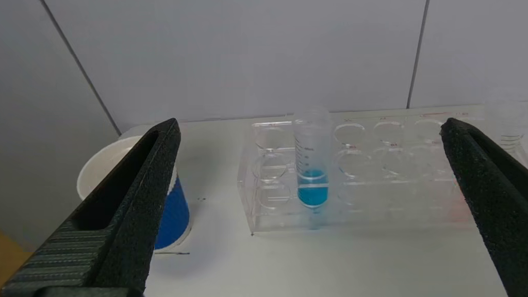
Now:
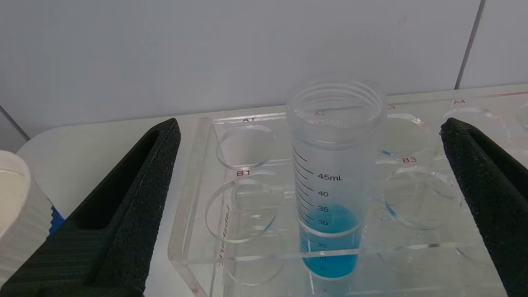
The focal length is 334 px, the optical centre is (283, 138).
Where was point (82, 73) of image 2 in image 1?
[161, 90]
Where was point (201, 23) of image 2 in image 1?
[242, 62]
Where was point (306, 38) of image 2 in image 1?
[307, 72]
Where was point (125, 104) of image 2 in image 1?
[186, 110]
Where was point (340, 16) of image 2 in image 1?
[329, 60]
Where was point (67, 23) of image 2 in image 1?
[158, 60]
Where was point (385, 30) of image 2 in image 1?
[358, 69]
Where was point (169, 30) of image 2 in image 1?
[221, 65]
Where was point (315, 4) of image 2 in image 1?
[313, 53]
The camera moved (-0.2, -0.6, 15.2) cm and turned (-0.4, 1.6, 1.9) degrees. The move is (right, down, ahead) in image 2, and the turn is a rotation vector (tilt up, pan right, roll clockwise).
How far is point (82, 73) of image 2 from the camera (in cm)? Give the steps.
In image 1: (161, 90)
Lens distortion: small
Without the rotation = (161, 90) rotated by (0.4, -1.6, -1.9) degrees = (149, 91)
Shift in x = 149 − 82 = 67 px
Pixels from centre = 149 − 283 = -134 px
Depth = (focal length × move right − pixels from centre × move ahead) ÷ shift = (334 × (-0.2) − (-134) × 15.2) ÷ 67 = (-66.8 − (-2036.8)) ÷ 67 = 1970 ÷ 67 = 29.4 cm
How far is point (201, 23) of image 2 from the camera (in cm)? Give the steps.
In image 1: (242, 62)
Lens distortion: small
Without the rotation = (242, 62) rotated by (0.4, -1.6, -1.9) degrees = (230, 61)
Shift in y = 61 − 23 = 38 px
Pixels from centre = 61 − 138 = -77 px
Depth = (focal length × move down − pixels from centre × move ahead) ÷ shift = (334 × (-0.6) − (-77) × 15.2) ÷ 38 = (-200.4 − (-1170.4)) ÷ 38 = 970 ÷ 38 = 25.5 cm
